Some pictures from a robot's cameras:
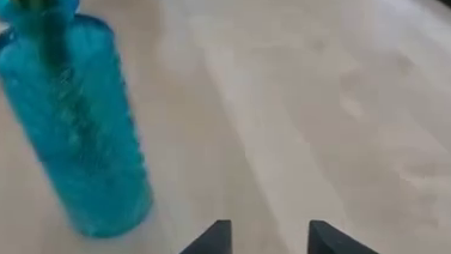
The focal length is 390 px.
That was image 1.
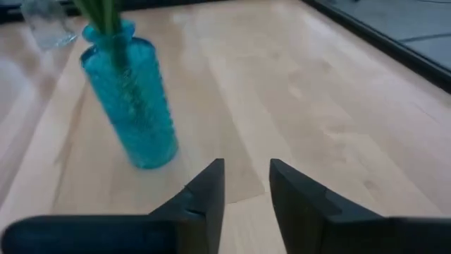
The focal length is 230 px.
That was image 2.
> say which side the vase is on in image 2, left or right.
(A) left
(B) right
A
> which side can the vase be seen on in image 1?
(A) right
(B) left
B
